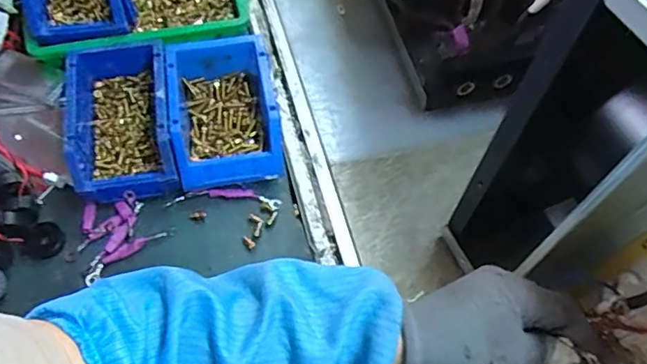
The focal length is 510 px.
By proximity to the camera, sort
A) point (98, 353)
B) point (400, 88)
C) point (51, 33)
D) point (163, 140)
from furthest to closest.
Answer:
point (400, 88)
point (51, 33)
point (163, 140)
point (98, 353)

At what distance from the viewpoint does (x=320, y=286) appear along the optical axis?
14.31 inches

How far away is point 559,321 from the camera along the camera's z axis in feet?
1.16

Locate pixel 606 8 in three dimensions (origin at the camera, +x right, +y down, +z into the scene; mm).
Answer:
(143, -88, 277)

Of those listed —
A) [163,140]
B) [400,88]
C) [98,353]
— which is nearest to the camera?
[98,353]

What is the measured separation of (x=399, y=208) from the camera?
0.57 m

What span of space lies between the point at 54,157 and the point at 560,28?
0.51 metres

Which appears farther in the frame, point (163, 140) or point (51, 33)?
point (51, 33)

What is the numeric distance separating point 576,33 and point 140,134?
425 mm

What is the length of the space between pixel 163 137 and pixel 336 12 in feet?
1.17

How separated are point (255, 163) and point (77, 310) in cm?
26.1

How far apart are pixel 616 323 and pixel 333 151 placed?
33.0cm

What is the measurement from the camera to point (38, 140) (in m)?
0.56

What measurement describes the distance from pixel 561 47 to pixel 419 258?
0.28 m

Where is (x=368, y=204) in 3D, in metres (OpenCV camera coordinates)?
(0.049, 0.026, 0.574)

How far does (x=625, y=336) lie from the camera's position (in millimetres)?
423

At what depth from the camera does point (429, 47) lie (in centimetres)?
67.8

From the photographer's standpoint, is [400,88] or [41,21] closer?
[41,21]

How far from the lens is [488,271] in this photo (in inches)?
14.48

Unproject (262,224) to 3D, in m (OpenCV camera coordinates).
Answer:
(-0.063, 0.045, 0.523)

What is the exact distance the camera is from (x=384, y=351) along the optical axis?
1.048 feet

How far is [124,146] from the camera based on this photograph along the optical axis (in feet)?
1.80
